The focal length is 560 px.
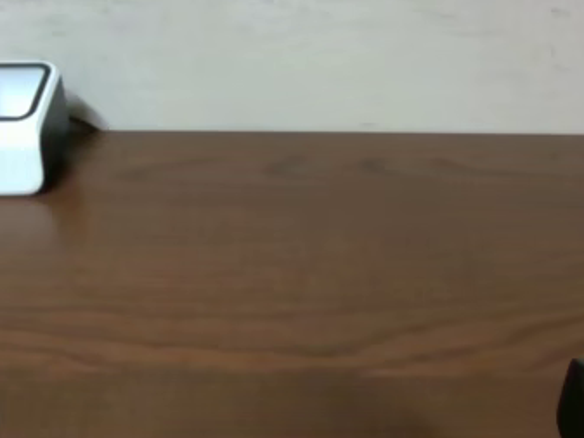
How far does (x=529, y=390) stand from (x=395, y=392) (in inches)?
2.88

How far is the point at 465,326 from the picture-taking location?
0.354 metres

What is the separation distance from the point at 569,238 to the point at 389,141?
21.0cm

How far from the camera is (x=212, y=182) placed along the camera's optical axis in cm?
50.6

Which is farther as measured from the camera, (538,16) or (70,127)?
(70,127)

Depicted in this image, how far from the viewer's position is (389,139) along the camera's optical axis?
0.594 m

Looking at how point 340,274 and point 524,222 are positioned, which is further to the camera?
point 524,222

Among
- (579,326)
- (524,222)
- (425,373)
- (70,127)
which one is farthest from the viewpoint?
(70,127)

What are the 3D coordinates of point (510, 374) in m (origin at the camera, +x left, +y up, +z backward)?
(-0.122, -0.087, -0.320)

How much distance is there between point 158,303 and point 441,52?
0.378 meters

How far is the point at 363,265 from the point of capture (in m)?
0.404

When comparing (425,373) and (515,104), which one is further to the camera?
(515,104)

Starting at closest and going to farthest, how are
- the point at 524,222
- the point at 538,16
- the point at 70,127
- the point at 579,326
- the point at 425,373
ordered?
the point at 425,373, the point at 579,326, the point at 524,222, the point at 538,16, the point at 70,127

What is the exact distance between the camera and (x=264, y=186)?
504mm

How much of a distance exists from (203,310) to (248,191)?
159 millimetres

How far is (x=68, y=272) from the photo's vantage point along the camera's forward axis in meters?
0.391

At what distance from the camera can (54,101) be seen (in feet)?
1.645

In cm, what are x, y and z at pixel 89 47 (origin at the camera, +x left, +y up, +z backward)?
(20.5, 17.3, -55.6)

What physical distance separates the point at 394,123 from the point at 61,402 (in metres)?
0.431

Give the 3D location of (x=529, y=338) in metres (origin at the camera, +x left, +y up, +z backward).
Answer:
(-0.143, -0.072, -0.346)

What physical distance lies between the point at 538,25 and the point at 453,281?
307 millimetres

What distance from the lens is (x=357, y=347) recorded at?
33.7 cm

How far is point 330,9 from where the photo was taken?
539 mm
